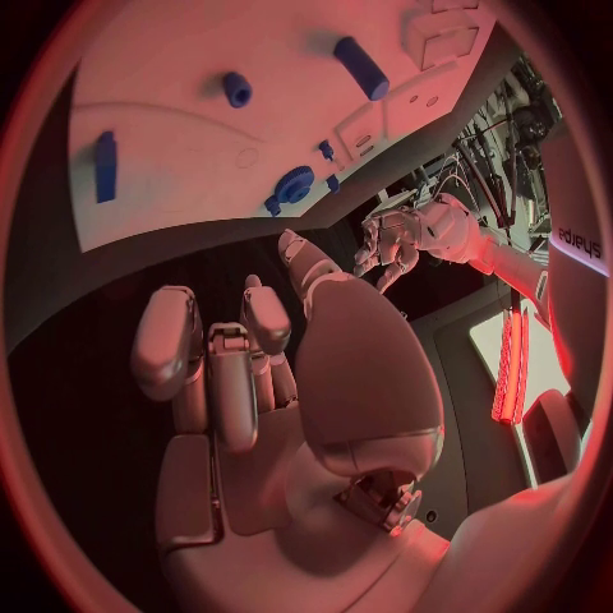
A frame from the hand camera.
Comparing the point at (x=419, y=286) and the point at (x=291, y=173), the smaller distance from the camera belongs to the point at (x=291, y=173).
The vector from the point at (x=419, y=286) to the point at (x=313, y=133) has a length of 286 cm.
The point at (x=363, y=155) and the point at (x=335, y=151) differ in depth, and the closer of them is the point at (x=335, y=151).
